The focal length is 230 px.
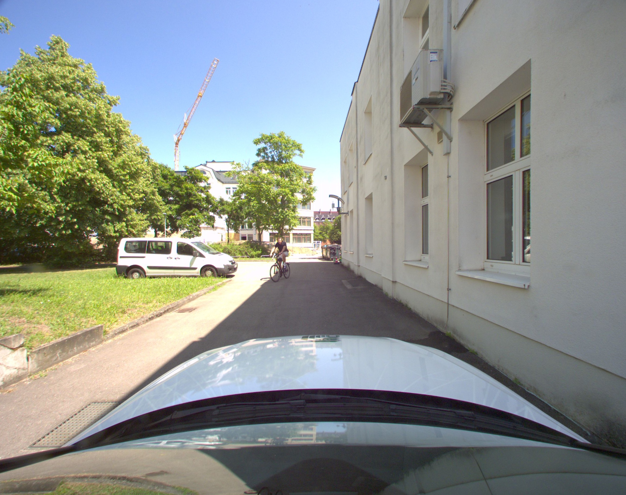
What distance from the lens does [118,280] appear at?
9.47 m

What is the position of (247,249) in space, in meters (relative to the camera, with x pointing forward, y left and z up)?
(26.29, 7.89, -0.41)

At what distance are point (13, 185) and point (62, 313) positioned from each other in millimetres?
2299

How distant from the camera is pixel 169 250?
38.3 ft

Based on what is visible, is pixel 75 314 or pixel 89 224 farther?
pixel 89 224

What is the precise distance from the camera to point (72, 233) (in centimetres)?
1383

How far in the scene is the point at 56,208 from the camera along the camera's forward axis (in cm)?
521

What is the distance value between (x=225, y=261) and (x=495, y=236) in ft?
32.7

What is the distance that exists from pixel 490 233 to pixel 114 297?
8.34 meters

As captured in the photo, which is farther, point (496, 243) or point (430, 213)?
point (430, 213)

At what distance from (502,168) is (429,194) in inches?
50.4

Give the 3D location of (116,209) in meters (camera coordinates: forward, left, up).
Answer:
(15.30, 13.11, 2.35)

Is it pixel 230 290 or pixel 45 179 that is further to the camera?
pixel 230 290

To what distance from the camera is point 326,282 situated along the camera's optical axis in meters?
8.97

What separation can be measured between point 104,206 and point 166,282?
11.3 metres

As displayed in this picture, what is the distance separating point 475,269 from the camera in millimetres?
3570

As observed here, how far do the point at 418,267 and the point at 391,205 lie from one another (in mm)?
1992

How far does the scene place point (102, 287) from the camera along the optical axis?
6.89 metres

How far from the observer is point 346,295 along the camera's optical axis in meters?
6.71

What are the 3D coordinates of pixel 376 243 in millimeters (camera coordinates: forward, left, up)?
(7927, -1987, 89)

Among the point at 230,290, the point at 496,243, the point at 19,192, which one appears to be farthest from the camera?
the point at 230,290

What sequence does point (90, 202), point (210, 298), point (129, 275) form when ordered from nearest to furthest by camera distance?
point (210, 298), point (129, 275), point (90, 202)

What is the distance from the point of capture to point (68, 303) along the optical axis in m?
4.96
